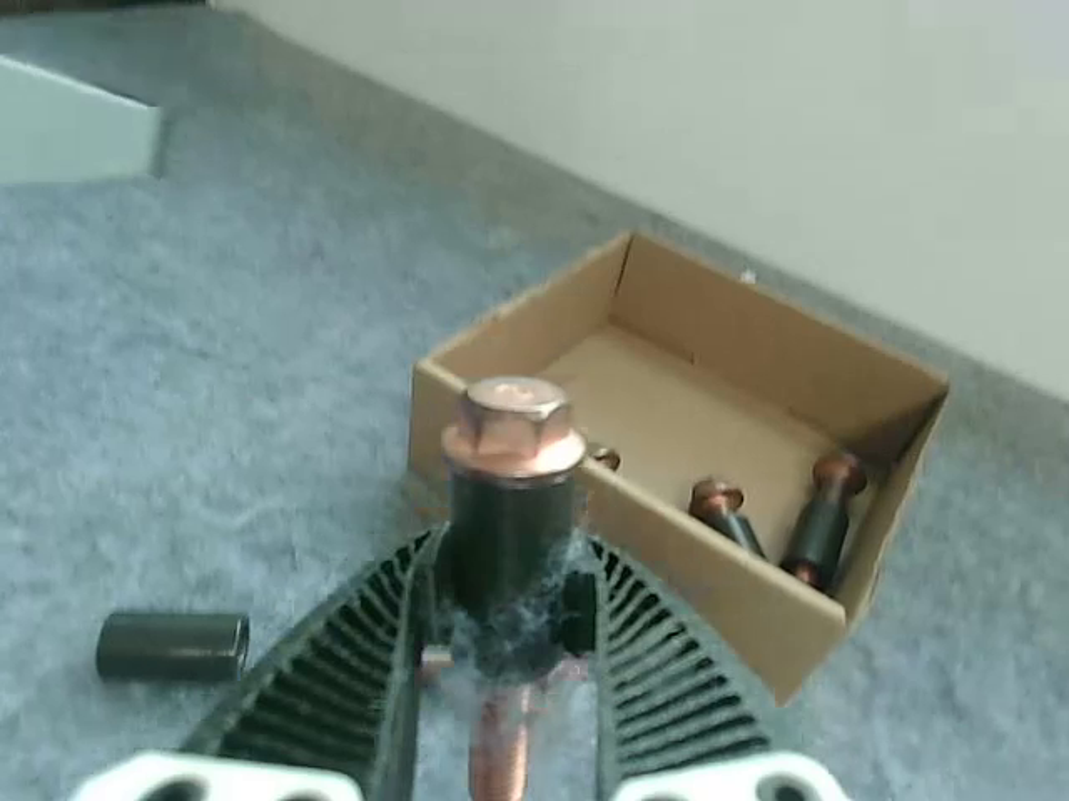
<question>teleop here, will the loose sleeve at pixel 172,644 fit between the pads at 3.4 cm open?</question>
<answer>Yes</answer>
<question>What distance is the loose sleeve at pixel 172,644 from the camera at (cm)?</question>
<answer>Approx. 19.6 cm</answer>
